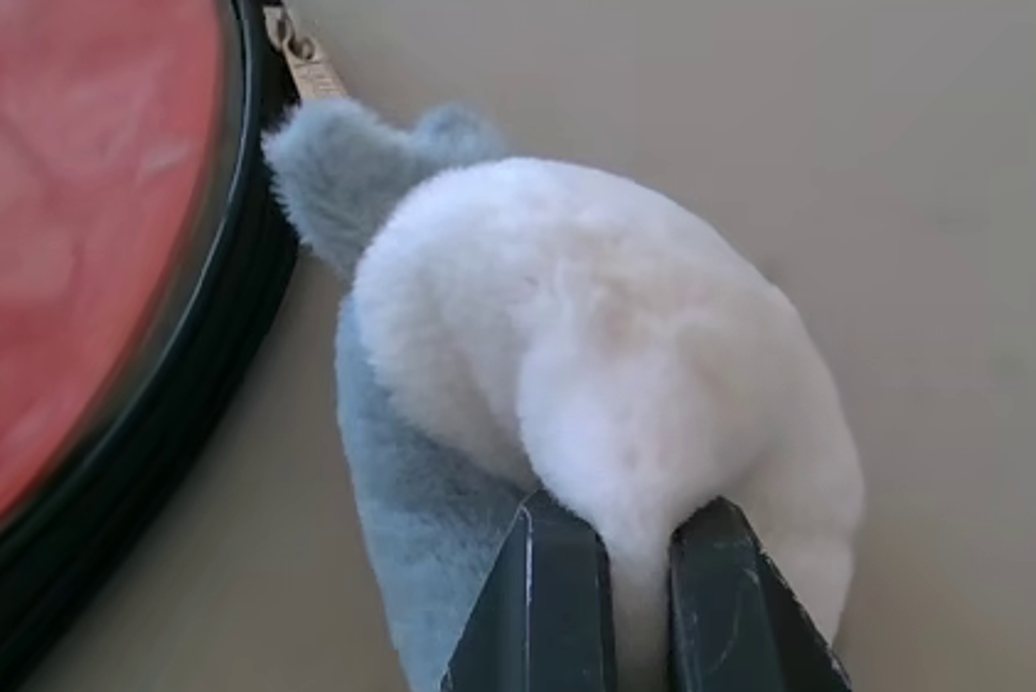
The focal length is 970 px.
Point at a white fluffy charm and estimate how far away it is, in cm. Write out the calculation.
Position in the image: (547, 328)
Edge pixels: (357, 496), (829, 376)
Span in pixels = sqrt((829 - 357)^2 + (496 - 376)^2) = 487 px
Physical span: about 6.2 cm
Depth = focal length * physical span / span in pixels = 970 * 6.2 / 487 = 12.3 cm
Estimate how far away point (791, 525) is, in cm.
11.9
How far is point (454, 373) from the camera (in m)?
0.115
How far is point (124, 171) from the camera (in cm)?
17.3
